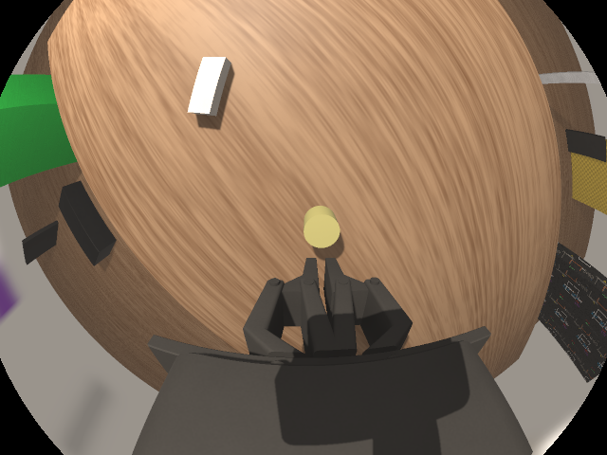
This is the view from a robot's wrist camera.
Looking at the wrist feed, should the fingers be moved up or down to point at the cylinder? Answer in a sentence.

In the gripper's camera frame, the direction toward the cylinder is up.

Looking at the wrist feed, should the fingers be moved up or down to point at the block? Answer in a sentence.

In the gripper's camera frame, the direction toward the block is up.

Looking at the wrist feed, should the fingers be moved up or down to point at the point at (377, 152)? Answer in a sentence.

In the gripper's camera frame, the direction toward the point at (377, 152) is up.

Looking at the wrist feed, should the fingers be moved up or down to point at the point at (276, 143)? Answer in a sentence.

In the gripper's camera frame, the direction toward the point at (276, 143) is up.

The gripper tips — how far from the point at (449, 244)? No need to be exact. Answer in a sentence.

The distance separating the point at (449, 244) from the fingertips is 18 centimetres.

Sideways distance, fingertips to the block? No need to be exact. Answer in a sentence.

Laterally, the block lies away from the gripper tips by 9 centimetres left.

Distance the end effector must still advance to draw level with the block? No need to be exact. Answer in a sentence.

To be level with the block, the gripper must still advance 6 centimetres.

